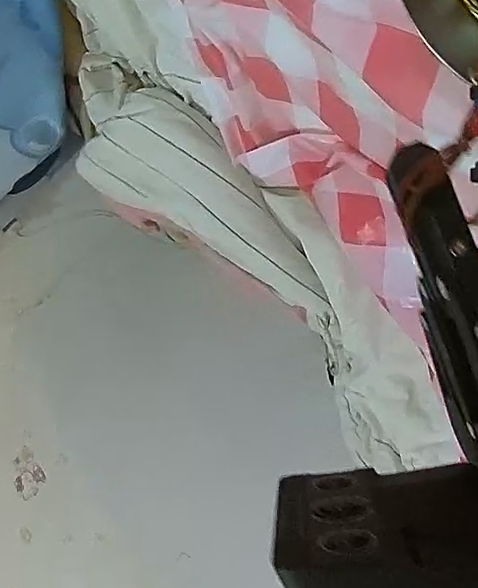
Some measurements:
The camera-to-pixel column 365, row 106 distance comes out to 0.399 m.
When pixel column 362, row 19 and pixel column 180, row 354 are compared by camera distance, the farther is pixel column 180, row 354.
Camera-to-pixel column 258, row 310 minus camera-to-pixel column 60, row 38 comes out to 0.288 m.
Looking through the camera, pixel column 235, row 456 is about 1.075 m away.
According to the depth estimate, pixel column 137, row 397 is 1.198 m from the camera.
